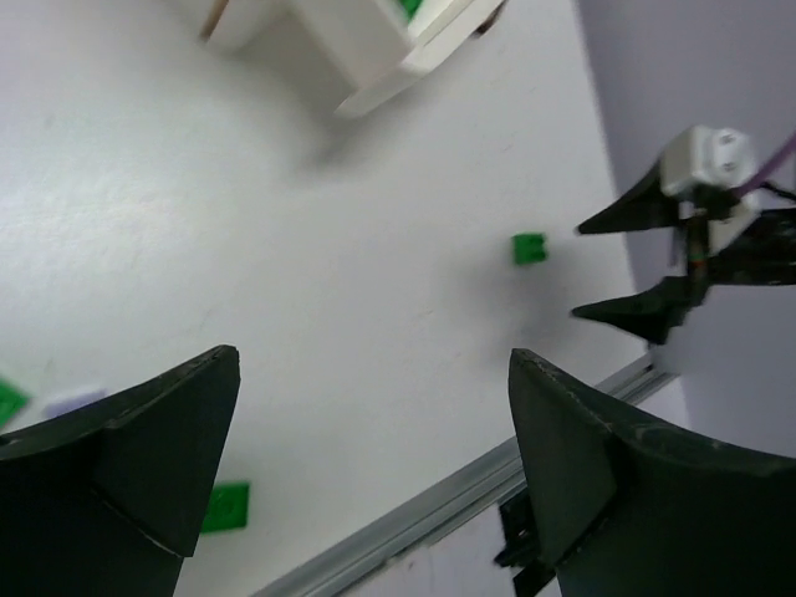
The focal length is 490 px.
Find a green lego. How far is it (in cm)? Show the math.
Position in the image: (228, 509)
Endpoints: (223, 530), (227, 484)
Span in pixels = √((227 − 223)² + (530 − 484)²) = 46 px
True span ≈ 3.2 cm
Depth = focal length × true span ÷ span in pixels = 490 × 3.2 ÷ 46 = 34.1 cm
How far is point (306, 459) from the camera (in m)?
0.38
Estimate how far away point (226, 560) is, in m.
0.34
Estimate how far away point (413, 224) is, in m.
0.45
